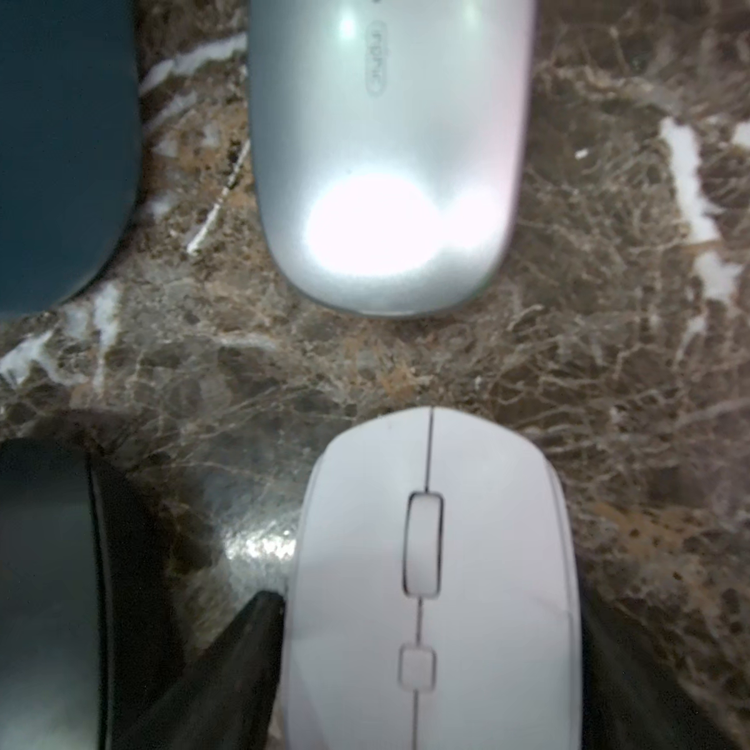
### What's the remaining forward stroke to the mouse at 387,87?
Estimated 0.030 metres.

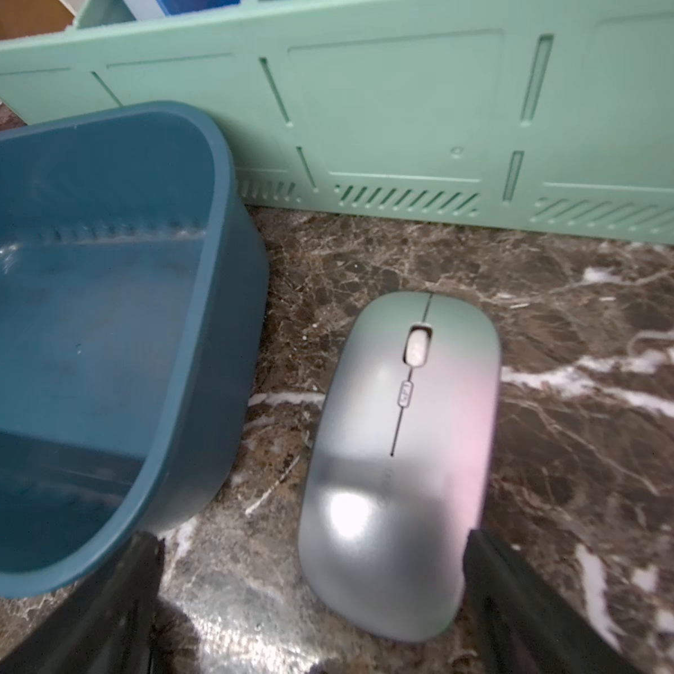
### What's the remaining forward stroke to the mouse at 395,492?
Estimated 0.024 metres.

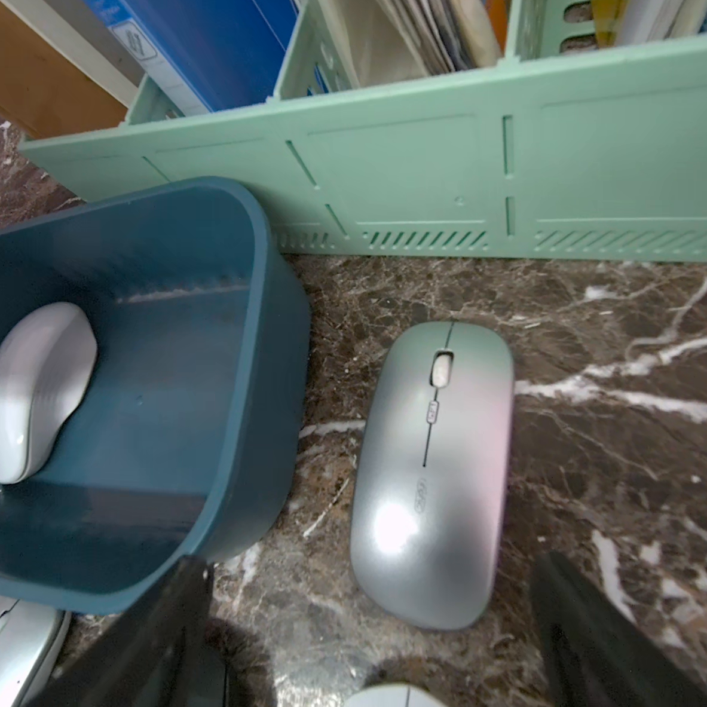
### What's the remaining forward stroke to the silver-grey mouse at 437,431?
Estimated 0.061 metres.

